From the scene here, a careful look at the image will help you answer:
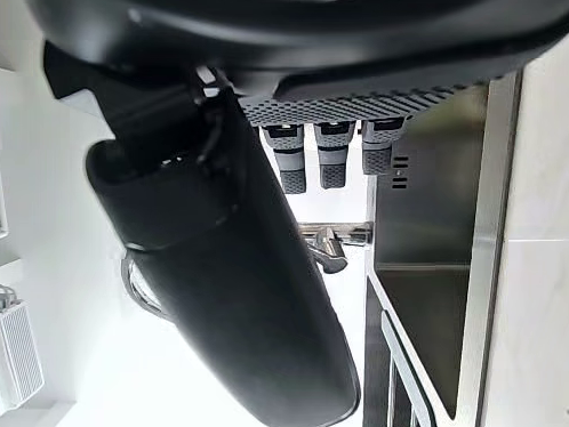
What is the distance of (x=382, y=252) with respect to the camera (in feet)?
1.618

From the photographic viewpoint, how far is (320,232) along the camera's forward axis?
0.492m

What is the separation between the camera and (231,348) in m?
0.069

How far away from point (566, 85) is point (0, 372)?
2.147m

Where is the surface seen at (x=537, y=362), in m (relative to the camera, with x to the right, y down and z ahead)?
(0.113, 0.067, 0.152)

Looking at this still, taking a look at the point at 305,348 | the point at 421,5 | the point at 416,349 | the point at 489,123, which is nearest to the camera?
the point at 421,5

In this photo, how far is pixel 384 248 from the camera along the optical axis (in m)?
0.491

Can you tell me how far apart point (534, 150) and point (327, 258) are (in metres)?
0.329

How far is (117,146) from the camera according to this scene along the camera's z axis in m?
0.057

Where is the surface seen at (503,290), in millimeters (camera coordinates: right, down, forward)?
(118, 42, 184)

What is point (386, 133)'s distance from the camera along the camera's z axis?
0.470 ft

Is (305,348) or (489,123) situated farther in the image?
(489,123)

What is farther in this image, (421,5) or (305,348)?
(305,348)

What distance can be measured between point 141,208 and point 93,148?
0.014 metres

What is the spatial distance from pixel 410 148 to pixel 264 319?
1.449 feet

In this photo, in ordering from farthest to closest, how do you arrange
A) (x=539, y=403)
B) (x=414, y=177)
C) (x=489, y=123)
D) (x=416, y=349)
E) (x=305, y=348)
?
(x=414, y=177), (x=416, y=349), (x=489, y=123), (x=539, y=403), (x=305, y=348)

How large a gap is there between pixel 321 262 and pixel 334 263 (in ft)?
0.060

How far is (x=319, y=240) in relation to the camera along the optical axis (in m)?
0.473

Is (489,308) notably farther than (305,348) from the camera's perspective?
Yes

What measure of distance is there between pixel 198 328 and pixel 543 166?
0.163 meters

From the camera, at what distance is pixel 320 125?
5.74 inches

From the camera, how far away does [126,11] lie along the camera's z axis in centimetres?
4.4

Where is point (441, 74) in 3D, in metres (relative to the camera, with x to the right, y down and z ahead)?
(0.026, -0.023, 0.057)
